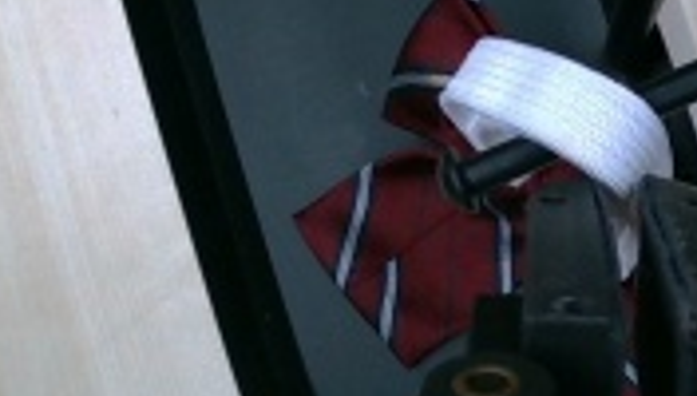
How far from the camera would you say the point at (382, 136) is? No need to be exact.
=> 291 millimetres.
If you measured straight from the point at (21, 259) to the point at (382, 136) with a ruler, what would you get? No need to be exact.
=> 130 millimetres.
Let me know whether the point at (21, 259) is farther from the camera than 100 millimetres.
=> Yes.
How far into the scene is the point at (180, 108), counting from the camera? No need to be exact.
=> 307 millimetres.
